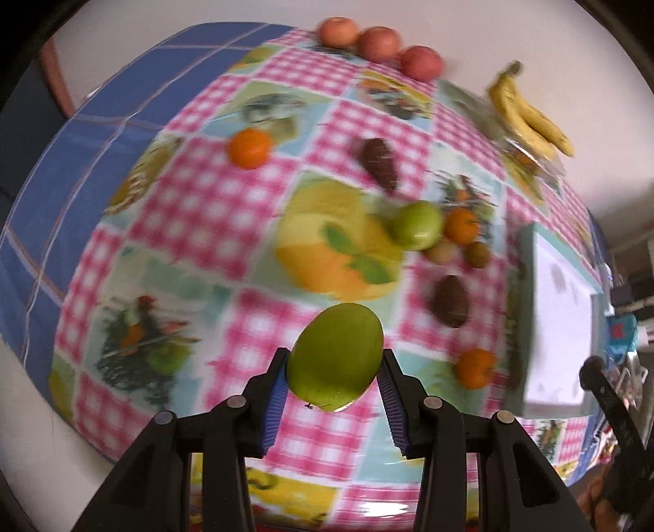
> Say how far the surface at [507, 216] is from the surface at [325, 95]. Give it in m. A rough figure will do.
0.27 metres
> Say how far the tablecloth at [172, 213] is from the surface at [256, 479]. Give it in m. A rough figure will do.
0.22 metres
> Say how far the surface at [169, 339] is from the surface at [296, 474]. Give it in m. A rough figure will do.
0.14 metres
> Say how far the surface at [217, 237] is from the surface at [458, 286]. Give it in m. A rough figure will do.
0.20 metres
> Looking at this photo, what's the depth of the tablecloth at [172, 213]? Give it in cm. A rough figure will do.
18 centimetres
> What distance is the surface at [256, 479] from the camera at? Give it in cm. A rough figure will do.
14 centimetres
